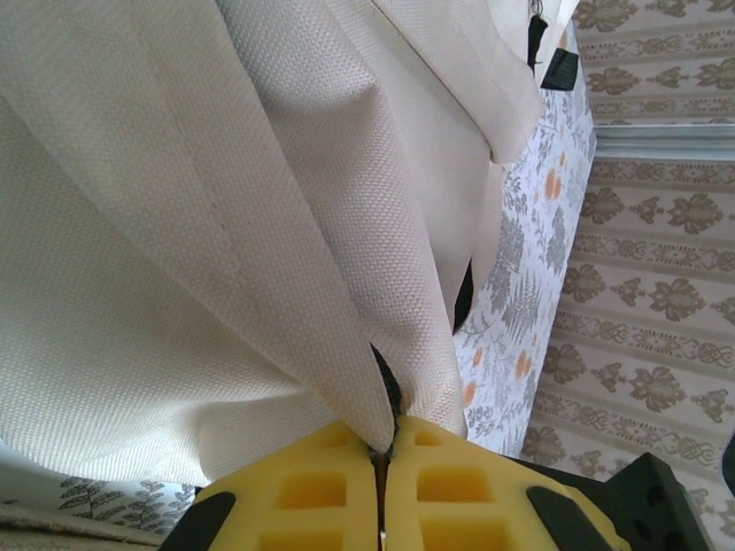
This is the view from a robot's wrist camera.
| the surface at (663,398) observed depth | 0.659 m |
| farther target (the surface at (616,503), the surface at (397,310)) | the surface at (616,503) |
| the surface at (691,423) depth from viewpoint | 0.634 m |
| the surface at (717,203) distance from viewpoint | 0.686 m |
| viewer distance to the surface at (145,154) | 0.070 m |
